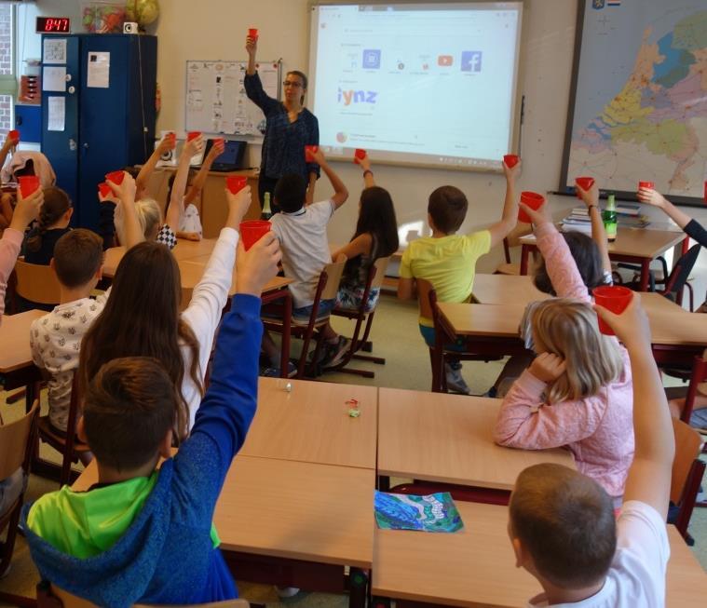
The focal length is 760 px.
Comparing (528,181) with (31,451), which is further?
(528,181)

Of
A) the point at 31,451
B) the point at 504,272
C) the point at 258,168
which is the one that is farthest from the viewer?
the point at 258,168

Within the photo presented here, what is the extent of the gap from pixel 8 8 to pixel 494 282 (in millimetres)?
6474

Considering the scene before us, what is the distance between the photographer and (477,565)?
159 cm

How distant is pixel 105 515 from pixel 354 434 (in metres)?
1.03

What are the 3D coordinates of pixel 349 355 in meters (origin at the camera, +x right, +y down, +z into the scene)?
(-0.02, 0.31, 4.55)

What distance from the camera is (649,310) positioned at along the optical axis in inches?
139

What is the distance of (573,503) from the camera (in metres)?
1.17

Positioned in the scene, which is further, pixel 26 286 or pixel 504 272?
pixel 504 272

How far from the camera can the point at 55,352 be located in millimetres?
2479

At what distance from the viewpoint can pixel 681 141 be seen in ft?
18.6

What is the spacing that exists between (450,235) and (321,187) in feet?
10.1

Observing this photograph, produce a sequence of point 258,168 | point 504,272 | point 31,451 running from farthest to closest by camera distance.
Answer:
point 258,168
point 504,272
point 31,451

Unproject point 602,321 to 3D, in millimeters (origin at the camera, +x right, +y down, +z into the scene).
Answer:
(519, 37, 1593)

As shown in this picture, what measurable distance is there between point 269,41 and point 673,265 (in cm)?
385

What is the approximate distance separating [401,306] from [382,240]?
1.99 meters

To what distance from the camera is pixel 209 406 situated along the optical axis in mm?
1339

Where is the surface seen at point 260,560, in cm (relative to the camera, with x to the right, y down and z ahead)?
(-20, 54, 160)

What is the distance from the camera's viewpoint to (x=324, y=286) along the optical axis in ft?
12.9

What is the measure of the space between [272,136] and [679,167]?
3079mm

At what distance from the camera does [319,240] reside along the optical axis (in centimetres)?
427

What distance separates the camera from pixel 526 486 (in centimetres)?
122

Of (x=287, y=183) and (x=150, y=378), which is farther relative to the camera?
(x=287, y=183)
